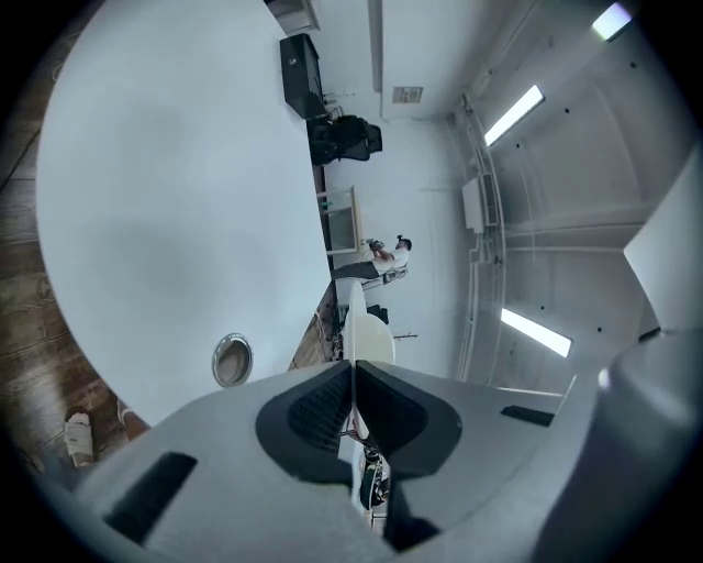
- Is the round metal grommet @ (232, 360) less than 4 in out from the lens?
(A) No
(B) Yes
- A
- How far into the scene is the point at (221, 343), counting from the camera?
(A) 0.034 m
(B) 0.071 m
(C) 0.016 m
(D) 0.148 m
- D
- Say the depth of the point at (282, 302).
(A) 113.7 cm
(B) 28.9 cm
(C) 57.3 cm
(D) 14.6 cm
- B
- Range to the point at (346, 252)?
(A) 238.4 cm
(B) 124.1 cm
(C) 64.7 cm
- A
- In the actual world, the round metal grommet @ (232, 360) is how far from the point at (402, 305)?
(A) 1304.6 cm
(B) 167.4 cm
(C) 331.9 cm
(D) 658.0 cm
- C
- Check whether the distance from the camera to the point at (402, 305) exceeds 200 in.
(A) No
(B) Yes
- A
